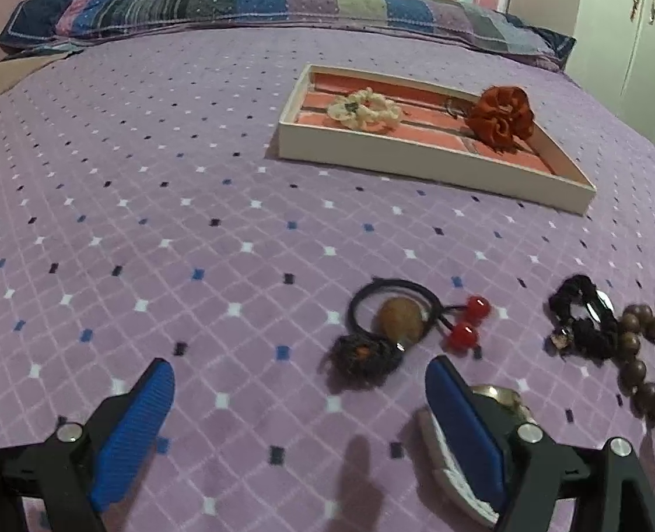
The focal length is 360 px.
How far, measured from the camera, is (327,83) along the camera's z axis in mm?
467

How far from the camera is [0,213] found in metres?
0.217

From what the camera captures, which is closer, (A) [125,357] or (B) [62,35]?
(A) [125,357]

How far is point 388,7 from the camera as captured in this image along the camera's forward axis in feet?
3.106

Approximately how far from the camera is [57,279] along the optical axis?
18.0 centimetres

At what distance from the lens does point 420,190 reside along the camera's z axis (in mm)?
294

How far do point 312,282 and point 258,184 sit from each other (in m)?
0.110

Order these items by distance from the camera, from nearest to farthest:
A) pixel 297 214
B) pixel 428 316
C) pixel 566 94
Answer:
pixel 428 316
pixel 297 214
pixel 566 94

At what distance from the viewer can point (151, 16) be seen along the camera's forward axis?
85.1 centimetres

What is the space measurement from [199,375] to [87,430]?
0.301 ft

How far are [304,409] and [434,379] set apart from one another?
0.224ft

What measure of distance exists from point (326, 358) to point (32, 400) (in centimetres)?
15.7

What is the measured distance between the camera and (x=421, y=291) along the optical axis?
208 mm

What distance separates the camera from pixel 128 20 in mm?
840

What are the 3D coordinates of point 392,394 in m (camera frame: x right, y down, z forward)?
(0.032, 0.062, 0.163)

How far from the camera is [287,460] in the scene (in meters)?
0.137

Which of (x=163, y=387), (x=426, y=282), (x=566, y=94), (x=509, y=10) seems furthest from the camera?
(x=509, y=10)

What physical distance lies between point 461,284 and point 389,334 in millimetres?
72

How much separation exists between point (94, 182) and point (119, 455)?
27.4cm

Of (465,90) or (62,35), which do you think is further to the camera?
(62,35)

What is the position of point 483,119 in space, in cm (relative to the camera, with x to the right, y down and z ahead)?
(19.6, -17.8, 38.8)

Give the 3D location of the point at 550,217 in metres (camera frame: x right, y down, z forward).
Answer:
(0.216, -0.045, 0.297)

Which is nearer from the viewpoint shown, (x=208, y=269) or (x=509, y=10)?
(x=208, y=269)
